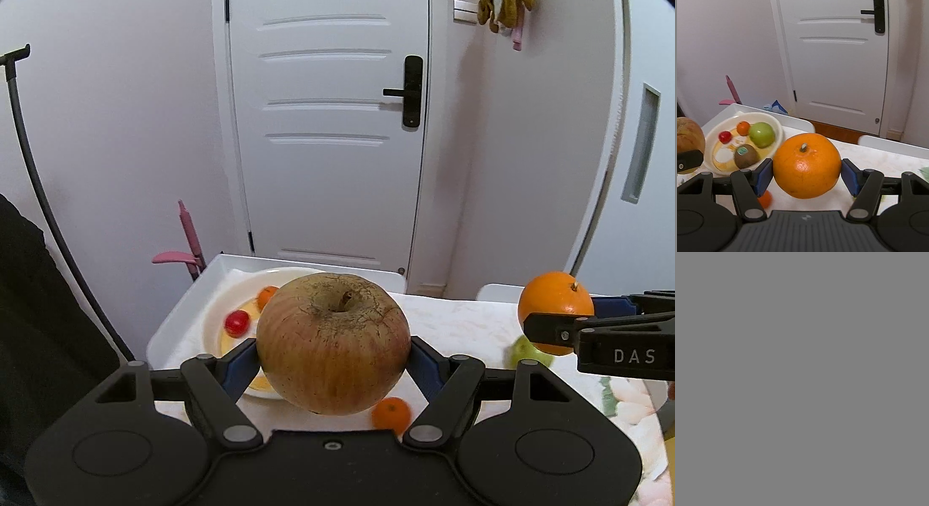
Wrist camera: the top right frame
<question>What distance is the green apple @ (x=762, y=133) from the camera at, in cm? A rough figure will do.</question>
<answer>The camera is 37 centimeters from the green apple @ (x=762, y=133).</answer>
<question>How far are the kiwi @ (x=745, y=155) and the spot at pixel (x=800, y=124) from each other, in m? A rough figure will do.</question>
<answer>About 0.15 meters.</answer>
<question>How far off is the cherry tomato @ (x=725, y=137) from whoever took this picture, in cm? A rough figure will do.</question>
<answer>Close to 41 centimeters.</answer>
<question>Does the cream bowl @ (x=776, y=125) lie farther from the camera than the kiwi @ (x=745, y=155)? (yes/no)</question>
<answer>yes</answer>
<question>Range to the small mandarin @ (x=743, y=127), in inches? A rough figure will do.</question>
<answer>Estimated at 17 inches.</answer>
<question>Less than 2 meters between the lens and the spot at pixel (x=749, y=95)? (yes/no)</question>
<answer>yes</answer>
